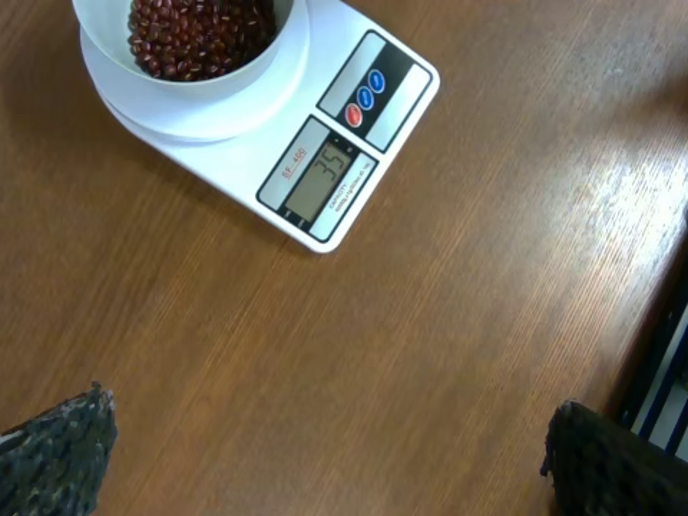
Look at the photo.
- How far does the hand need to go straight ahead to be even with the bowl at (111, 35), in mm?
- 222 mm ahead.
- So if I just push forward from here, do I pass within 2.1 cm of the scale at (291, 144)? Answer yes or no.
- No
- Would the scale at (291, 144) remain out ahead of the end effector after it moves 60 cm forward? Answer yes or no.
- No
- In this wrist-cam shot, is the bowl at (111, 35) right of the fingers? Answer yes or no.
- No
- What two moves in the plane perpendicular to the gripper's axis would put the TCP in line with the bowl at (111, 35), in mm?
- Move 130 mm to the left and 71 mm up.
